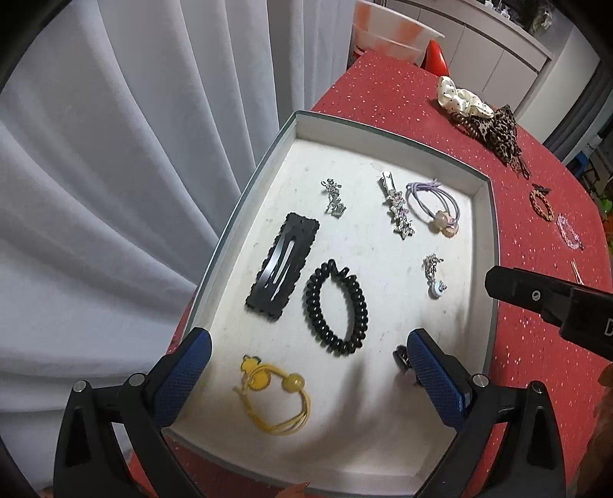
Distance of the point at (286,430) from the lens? around 5.4 in
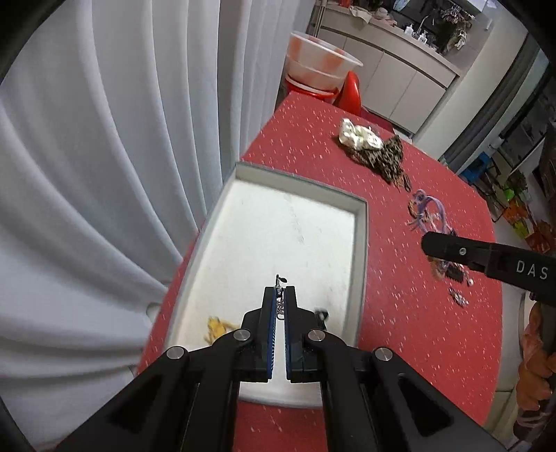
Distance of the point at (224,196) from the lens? around 11.6 in
